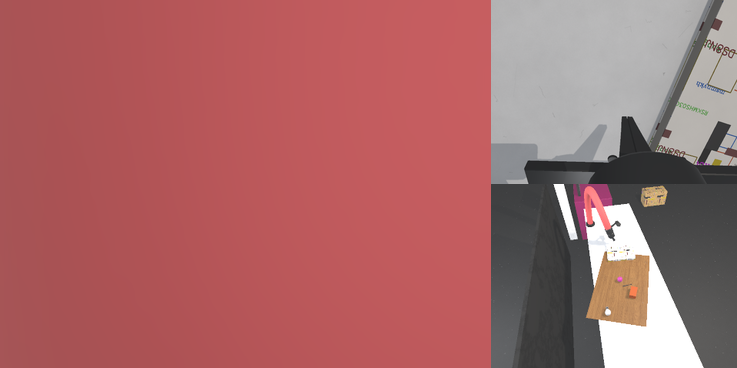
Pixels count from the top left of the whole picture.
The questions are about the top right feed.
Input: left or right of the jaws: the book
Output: right
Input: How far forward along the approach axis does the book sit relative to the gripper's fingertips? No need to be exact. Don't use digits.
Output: three centimetres
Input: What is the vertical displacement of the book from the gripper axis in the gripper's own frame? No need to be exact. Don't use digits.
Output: up: two centimetres
